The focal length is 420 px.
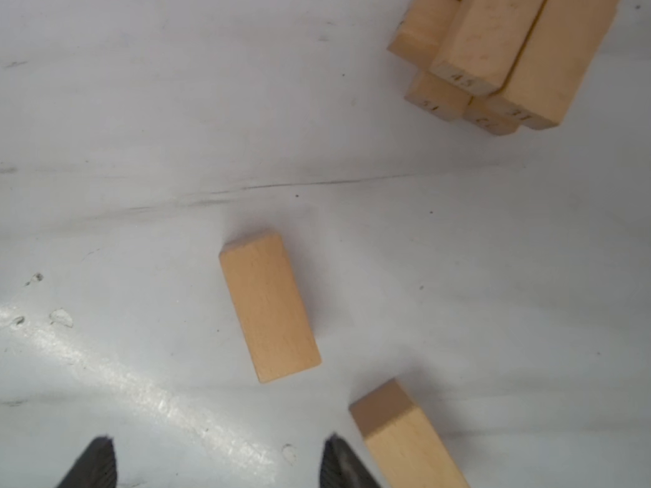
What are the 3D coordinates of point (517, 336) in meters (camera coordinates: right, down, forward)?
(0.090, 0.043, 0.244)

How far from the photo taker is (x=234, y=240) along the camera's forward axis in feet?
0.697

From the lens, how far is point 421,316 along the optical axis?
234mm

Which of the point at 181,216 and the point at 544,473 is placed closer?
the point at 181,216

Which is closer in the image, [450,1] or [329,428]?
[450,1]

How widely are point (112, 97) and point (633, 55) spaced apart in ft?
0.839

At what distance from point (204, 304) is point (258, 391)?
2.03 inches

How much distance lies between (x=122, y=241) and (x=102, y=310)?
3.6cm

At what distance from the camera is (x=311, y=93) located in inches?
8.43

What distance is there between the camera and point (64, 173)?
19.2cm

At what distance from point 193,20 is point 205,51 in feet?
0.052

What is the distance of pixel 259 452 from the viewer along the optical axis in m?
0.225

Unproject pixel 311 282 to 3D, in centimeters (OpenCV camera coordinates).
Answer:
(-1.0, 1.8, 22.2)

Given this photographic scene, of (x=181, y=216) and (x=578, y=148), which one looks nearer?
(x=181, y=216)

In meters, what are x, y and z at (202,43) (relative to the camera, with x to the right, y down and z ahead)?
(-0.063, -0.096, 0.201)

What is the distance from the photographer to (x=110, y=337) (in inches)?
8.03

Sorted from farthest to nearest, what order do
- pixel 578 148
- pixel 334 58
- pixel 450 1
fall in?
pixel 578 148 > pixel 334 58 > pixel 450 1

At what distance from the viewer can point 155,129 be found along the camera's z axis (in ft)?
0.656

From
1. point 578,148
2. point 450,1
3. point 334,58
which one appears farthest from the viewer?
point 578,148

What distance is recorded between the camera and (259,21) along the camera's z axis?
8.11 inches

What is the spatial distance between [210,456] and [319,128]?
0.561 ft

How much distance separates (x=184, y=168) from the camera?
0.204m
